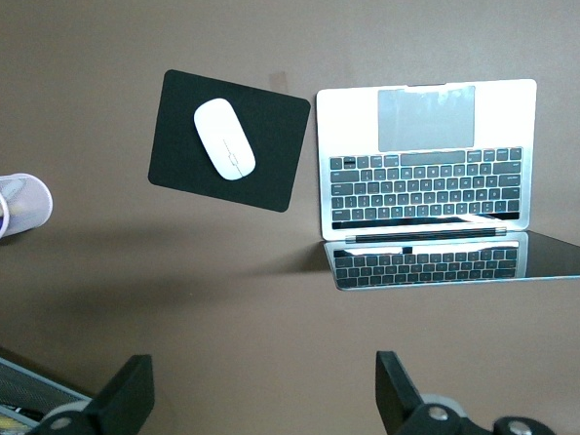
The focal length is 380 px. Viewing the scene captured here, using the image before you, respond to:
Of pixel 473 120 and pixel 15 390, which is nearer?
pixel 473 120

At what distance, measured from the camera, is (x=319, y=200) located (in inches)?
21.49

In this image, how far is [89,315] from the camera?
1.894ft

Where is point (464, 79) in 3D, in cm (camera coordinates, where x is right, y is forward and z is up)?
(24.0, 51.7, 19.0)

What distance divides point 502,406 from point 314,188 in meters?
0.466

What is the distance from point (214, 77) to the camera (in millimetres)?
518

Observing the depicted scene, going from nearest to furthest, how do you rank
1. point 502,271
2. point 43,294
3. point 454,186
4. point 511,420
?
point 511,420 → point 502,271 → point 454,186 → point 43,294

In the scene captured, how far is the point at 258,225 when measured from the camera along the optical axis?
21.77 inches

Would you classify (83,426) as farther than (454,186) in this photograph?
No

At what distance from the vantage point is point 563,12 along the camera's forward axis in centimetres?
50.2

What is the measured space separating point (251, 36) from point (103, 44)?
20.2cm

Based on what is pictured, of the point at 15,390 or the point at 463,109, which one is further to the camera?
the point at 15,390

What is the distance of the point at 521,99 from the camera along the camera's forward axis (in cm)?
51.8

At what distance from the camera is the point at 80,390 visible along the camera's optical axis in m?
0.598

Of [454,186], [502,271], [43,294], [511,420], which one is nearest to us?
[511,420]

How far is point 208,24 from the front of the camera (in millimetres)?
507

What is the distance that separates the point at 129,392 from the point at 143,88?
0.483 meters

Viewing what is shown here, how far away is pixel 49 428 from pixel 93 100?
52.1cm

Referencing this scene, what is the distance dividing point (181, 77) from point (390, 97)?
0.944ft

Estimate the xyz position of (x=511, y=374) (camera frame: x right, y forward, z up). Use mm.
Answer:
(350, 592, -248)

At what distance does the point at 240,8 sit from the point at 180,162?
0.223 metres

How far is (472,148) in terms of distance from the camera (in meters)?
0.529

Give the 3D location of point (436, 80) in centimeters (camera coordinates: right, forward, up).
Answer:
(20.1, 51.8, 18.9)
